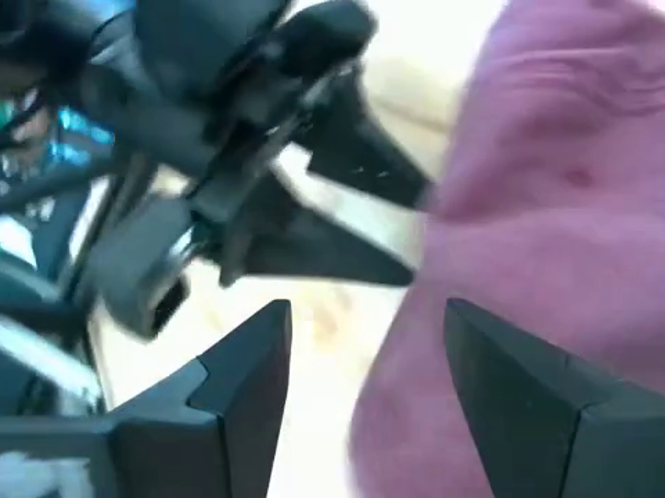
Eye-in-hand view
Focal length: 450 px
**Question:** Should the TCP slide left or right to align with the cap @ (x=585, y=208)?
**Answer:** right

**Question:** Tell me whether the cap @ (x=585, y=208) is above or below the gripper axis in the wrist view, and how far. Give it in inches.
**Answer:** 0.5 inches up

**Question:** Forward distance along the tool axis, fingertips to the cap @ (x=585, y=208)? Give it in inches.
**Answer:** 2.3 inches

